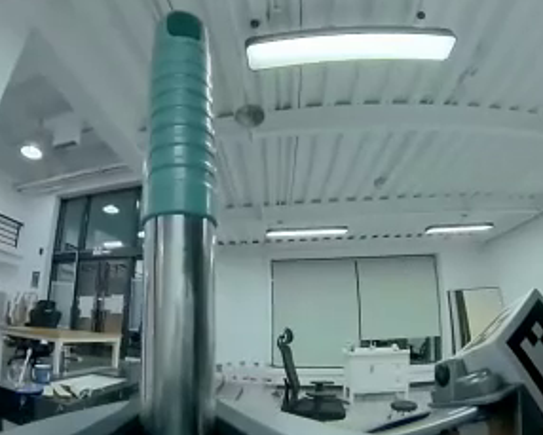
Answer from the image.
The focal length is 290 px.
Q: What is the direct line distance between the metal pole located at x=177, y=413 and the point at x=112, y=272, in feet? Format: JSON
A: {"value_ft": 22.8}
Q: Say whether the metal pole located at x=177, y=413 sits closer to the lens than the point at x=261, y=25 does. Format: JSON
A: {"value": true}
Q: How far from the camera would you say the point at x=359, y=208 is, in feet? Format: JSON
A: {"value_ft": 13.8}
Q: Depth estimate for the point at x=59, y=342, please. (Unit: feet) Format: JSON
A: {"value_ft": 5.8}
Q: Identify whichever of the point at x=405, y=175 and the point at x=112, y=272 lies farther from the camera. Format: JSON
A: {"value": "point at x=112, y=272"}
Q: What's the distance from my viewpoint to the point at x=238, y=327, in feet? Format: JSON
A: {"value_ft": 17.7}
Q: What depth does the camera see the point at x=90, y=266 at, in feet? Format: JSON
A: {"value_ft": 19.4}
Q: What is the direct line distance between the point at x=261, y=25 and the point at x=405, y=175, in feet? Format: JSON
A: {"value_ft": 8.4}
